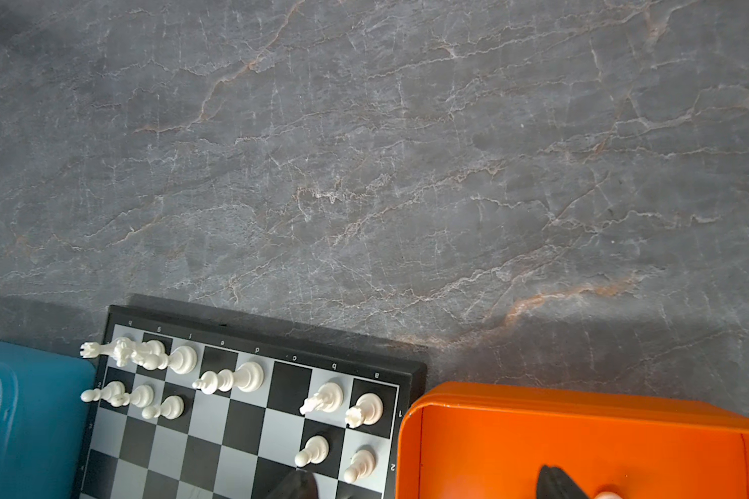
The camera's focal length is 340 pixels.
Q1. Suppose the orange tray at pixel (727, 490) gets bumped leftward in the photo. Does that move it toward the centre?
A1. yes

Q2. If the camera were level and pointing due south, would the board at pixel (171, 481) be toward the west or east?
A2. east

